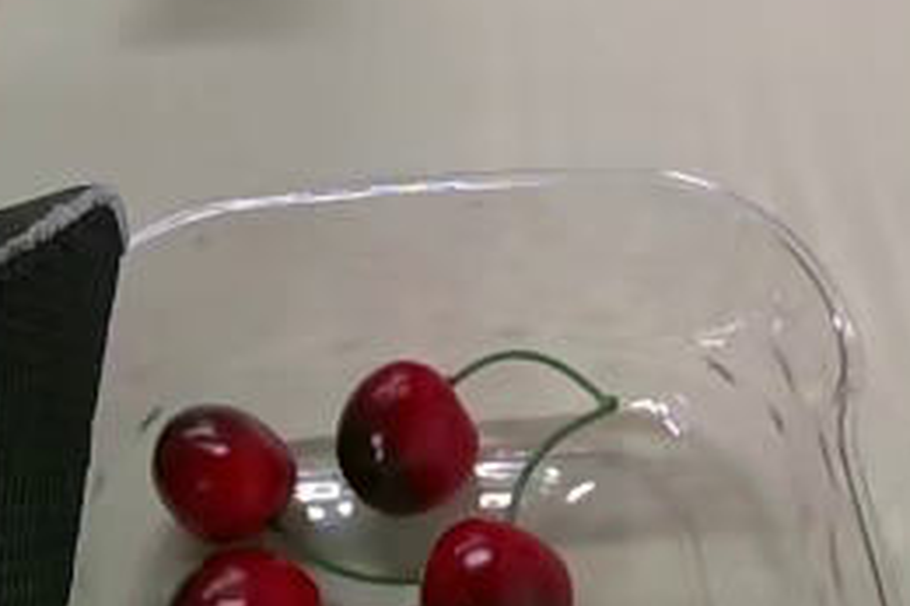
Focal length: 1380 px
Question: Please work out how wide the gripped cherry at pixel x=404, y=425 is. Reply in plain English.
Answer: Edge to edge, the gripped cherry at pixel x=404, y=425 spans 2.8 centimeters.

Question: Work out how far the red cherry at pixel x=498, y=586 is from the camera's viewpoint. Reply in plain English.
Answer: The red cherry at pixel x=498, y=586 sits 26.0 centimeters from the camera.

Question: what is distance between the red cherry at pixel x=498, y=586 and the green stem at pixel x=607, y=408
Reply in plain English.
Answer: Between the red cherry at pixel x=498, y=586 and the green stem at pixel x=607, y=408, the distance is 5.9 centimeters.

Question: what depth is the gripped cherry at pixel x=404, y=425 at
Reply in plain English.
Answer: The distance from the camera to the gripped cherry at pixel x=404, y=425 is 28.3 centimeters.

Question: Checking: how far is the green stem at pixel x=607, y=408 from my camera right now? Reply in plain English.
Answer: The distance between the camera and the green stem at pixel x=607, y=408 comes out to 30.8 centimeters.

